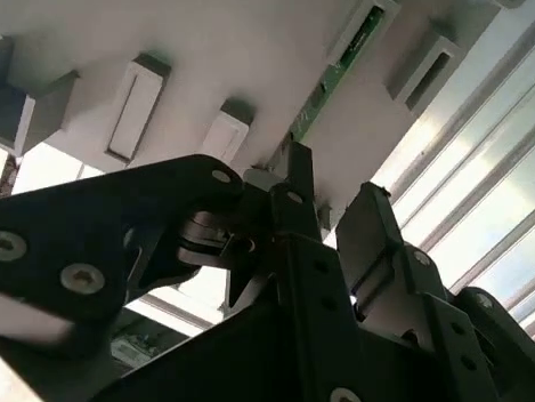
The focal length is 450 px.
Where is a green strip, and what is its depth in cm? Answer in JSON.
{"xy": [332, 77], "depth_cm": 20.9}
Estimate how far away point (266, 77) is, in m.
0.224
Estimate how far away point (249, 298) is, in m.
0.105
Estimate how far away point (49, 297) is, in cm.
6.5
